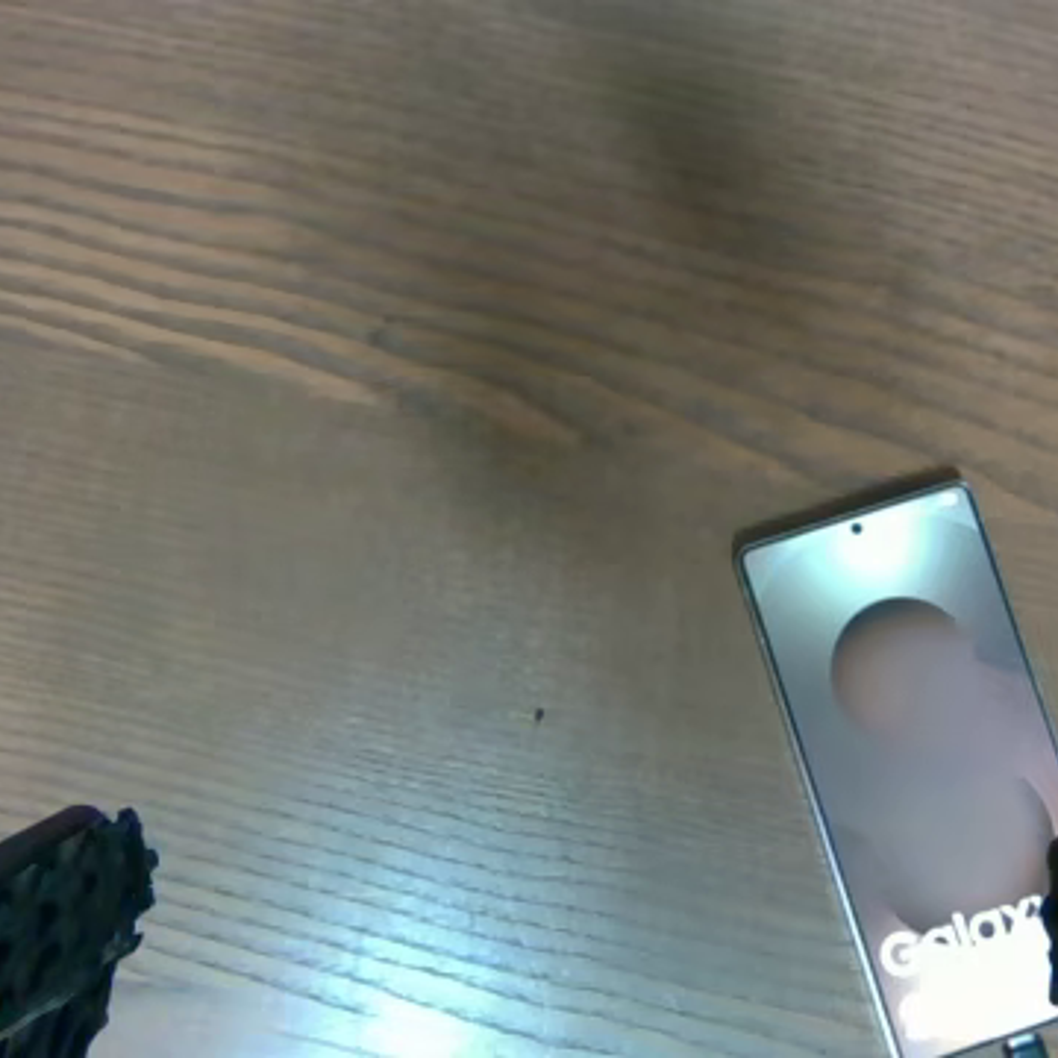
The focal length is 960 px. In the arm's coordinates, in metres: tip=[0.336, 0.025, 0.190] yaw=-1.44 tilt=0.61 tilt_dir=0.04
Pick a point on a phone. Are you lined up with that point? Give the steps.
Phone: pixel (927, 747)
Spot straight below the gripper: (553, 737)
Error right in the image: about 0.113 m
Error up in the image: about -0.003 m
Image right, in the arm's axes = (cos(yaw), sin(yaw)) = (cos(-1.44), sin(-1.44)) = (0.130, -0.991)
Image up, in the arm's axes = (-sin(yaw), cos(yaw)) = (0.991, 0.130)
Move = error right * image right + error up * image up = 0.113 * (0.130, -0.991) + (-0.003) * (0.991, 0.130) = (0.012, -0.112) m
New position = tip + move = (0.336, 0.025) + (0.012, -0.112) = (0.348, -0.087) m
Distance to move = sqrt(0.012^2 + (-0.112)^2) = 0.113 m
Lined up (within 0.02 m)? 0.113 >= 0.02, so no
